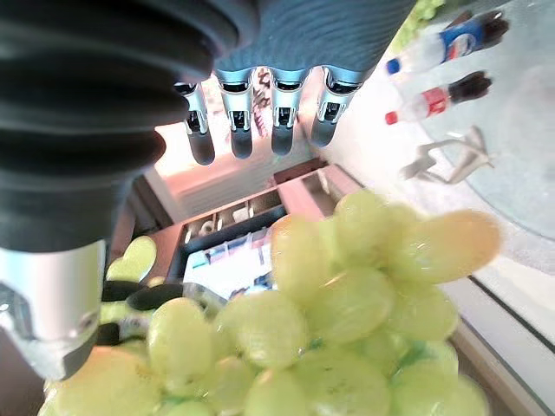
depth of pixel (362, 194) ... 4 inches
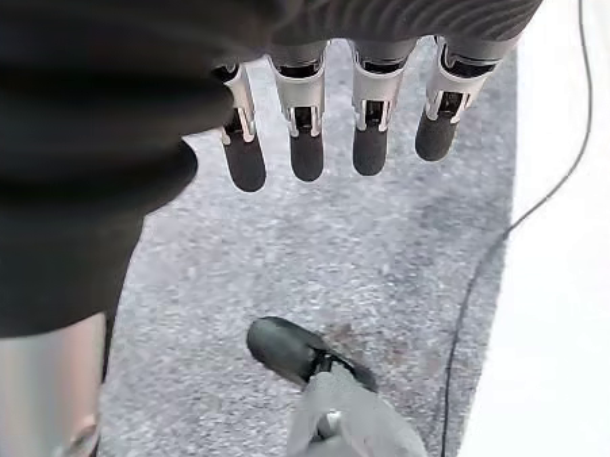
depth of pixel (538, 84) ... 30 inches
